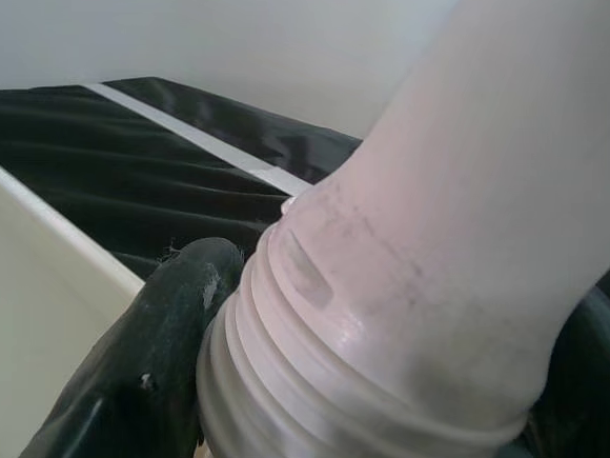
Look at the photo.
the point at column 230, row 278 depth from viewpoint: 7.5 cm.
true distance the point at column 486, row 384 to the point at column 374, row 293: 2.0 cm.
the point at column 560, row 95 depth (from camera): 5.5 cm.
